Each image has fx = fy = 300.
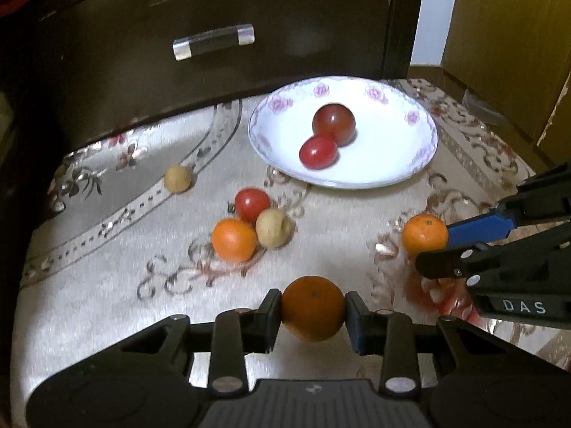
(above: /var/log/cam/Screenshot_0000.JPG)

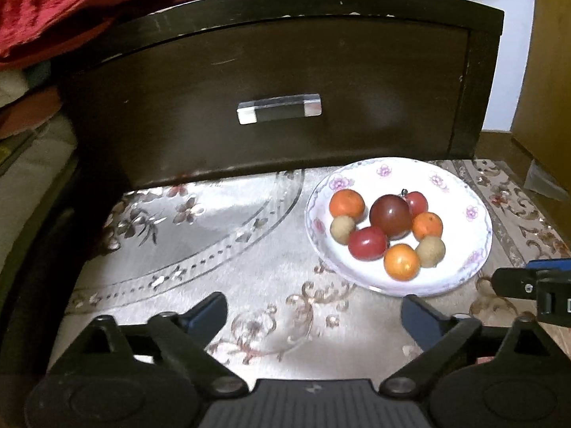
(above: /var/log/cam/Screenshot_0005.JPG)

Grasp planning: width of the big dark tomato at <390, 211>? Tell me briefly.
Maybe 4.4 centimeters.
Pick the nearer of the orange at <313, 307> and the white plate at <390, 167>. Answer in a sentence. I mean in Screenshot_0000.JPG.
The orange is closest.
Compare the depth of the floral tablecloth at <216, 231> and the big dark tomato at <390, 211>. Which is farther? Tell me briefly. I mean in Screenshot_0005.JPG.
the floral tablecloth
